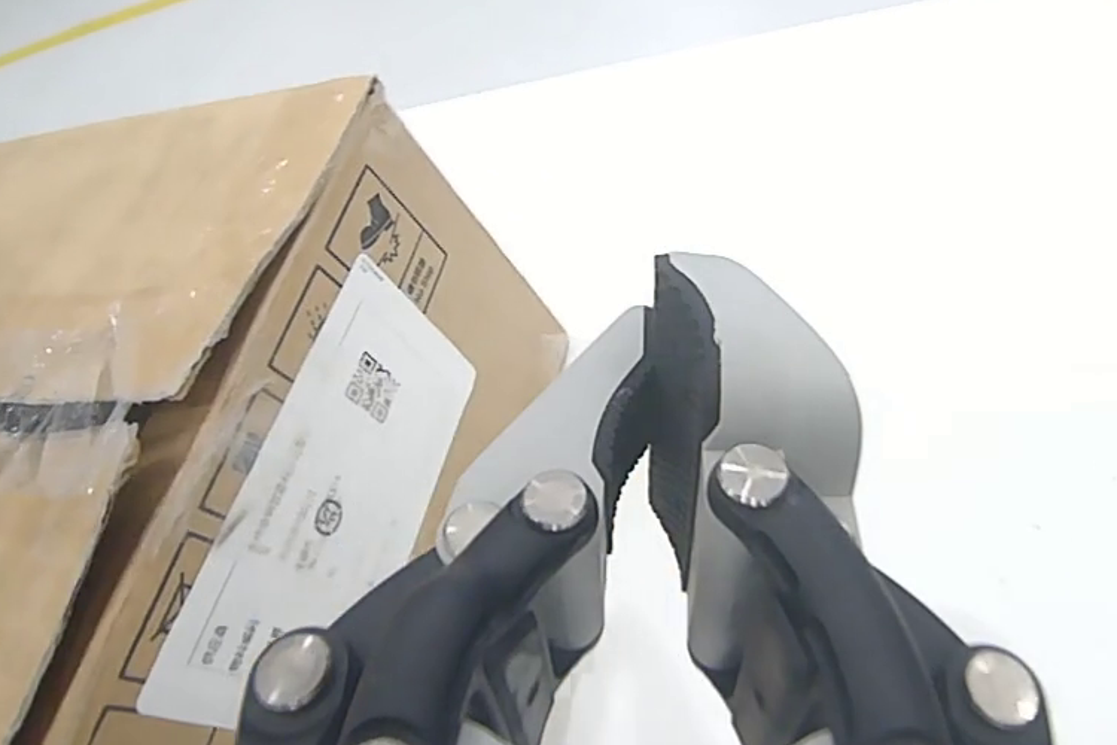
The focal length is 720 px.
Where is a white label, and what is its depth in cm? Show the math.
Position in the image: (288, 510)
Endpoints: (222, 728), (427, 318)
Size in pixels = √((427 − 222)² + (728 − 318)²) = 458 px
Physical size ≈ 13.1 cm
Depth = focal length × physical size ÷ size in pixels = 720 × 13.1 ÷ 458 = 20.6 cm
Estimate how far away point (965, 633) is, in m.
0.238
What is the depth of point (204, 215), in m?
0.215
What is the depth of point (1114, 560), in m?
0.234
